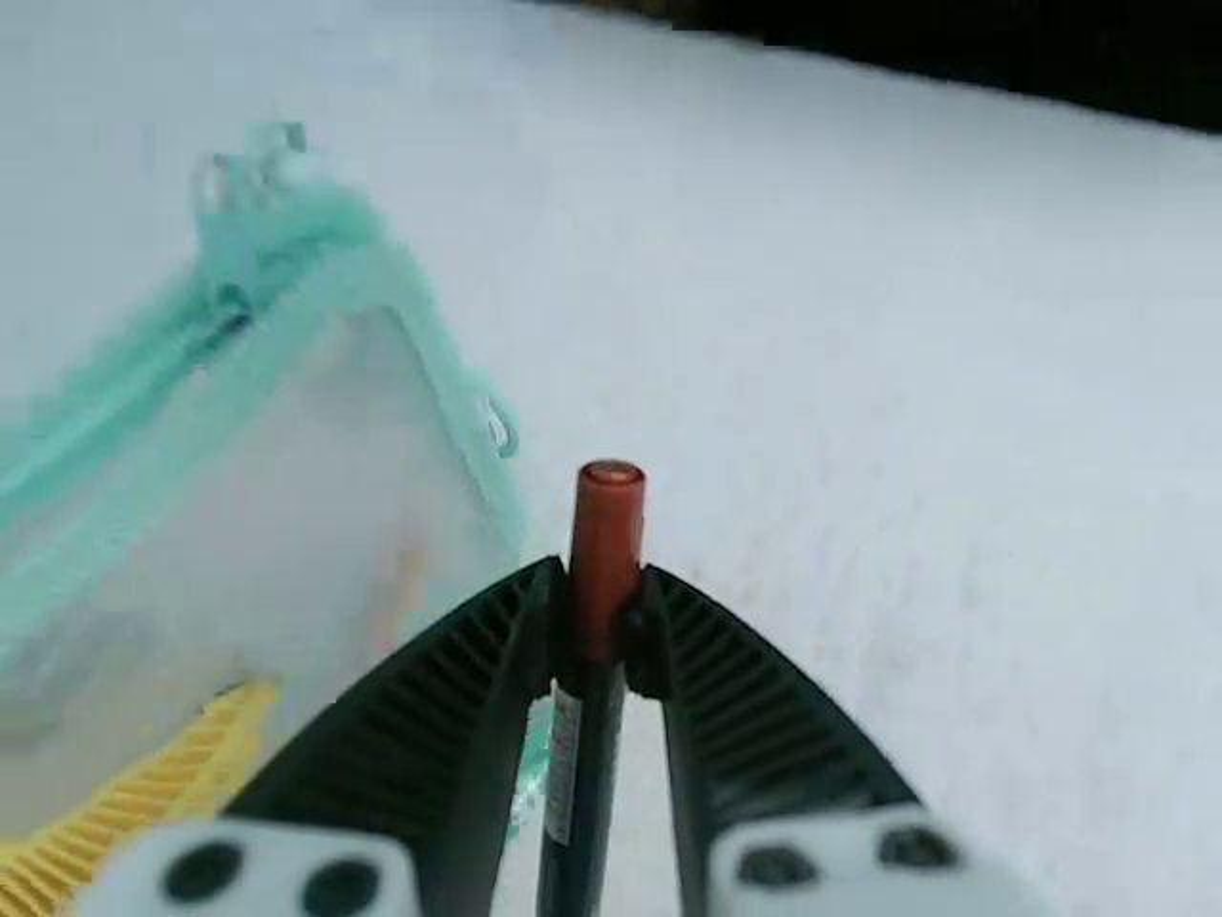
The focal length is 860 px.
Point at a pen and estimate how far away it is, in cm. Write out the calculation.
Pixel: (606, 545)
Edges: (556, 685), (623, 693)
Size in the image = √((623 - 556)² + (693 - 685)²) = 67 px
Physical size ≈ 1.1 cm
Depth = focal length · physical size / size in the image = 860 · 1.1 / 67 = 14.1 cm
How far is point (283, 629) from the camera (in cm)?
29.8
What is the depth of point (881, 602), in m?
0.302
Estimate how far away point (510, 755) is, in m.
0.113
